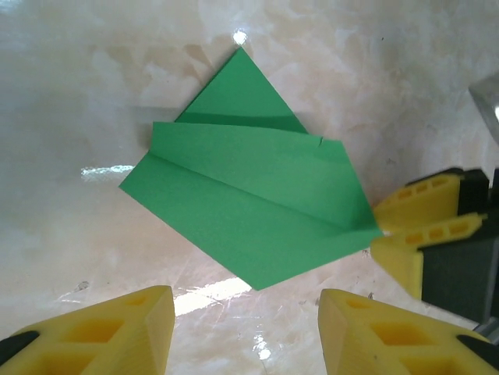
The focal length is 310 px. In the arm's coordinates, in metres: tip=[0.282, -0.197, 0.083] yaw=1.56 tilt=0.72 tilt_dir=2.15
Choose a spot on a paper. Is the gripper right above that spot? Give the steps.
Paper: pixel (262, 193)
Where the gripper would land: (160, 248)
Error right in the picture ≈ 0.060 m
Error up in the picture ≈ 0.026 m
Picture right, in the arm's axes = (cos(yaw), sin(yaw)) = (cos(1.56), sin(1.56)) = (0.011, 1.000)
Picture up, in the arm's axes = (-sin(yaw), cos(yaw)) = (-1.000, 0.011)
Move = error right × picture right + error up × picture up = 0.060 × (0.011, 1.000) + 0.026 × (-1.000, 0.011) = (-0.025, 0.060) m
Goal = tip + move = (0.282, -0.197) + (-0.025, 0.060) = (0.257, -0.137) m
Distance to move = √((-0.025)² + 0.060²) = 0.065 m
Lined up (within 0.02 m)? 0.065 ≥ 0.02, so no
